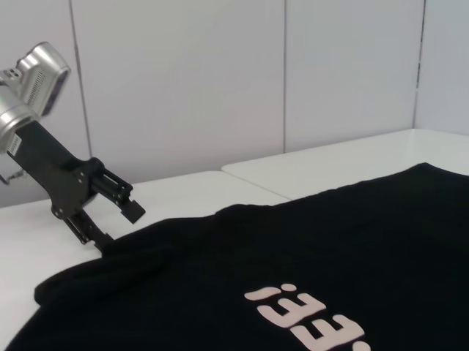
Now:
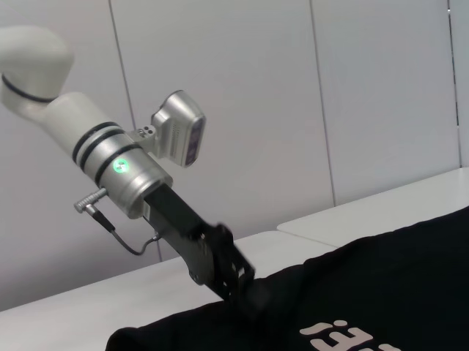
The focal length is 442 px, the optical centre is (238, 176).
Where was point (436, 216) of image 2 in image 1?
[379, 174]
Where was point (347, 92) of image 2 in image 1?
[313, 35]
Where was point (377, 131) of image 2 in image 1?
[336, 82]
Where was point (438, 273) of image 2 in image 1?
[369, 230]
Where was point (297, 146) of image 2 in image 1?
[253, 86]
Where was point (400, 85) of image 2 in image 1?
[367, 36]
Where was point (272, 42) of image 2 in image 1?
out of view
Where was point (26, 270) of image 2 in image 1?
out of view
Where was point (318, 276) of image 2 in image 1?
[252, 221]
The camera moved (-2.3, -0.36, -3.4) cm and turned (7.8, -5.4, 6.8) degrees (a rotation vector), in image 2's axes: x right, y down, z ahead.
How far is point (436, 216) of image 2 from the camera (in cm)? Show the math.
Match in image 1: (379, 174)
Lens distortion: small
Corrected for the turn = (379, 174) rotated by (-7.8, 5.4, -6.8) degrees = (430, 215)
Parallax in x = 430 - 436 = -6 px, too small to triangulate
Depth by eye: about 78.0 cm
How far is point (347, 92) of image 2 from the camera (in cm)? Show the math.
Match in image 1: (313, 35)
Lens distortion: small
Corrected for the turn = (313, 35) rotated by (-7.8, 5.4, -6.8) degrees = (340, 87)
Parallax in x = 340 - 347 = -7 px, too small to triangulate
Depth by eye: about 97.4 cm
